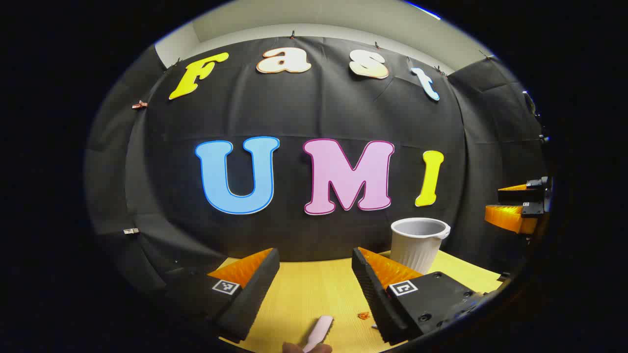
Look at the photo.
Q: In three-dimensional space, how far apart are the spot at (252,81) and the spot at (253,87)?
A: Approx. 0.038 metres
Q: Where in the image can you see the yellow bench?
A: (304,289)
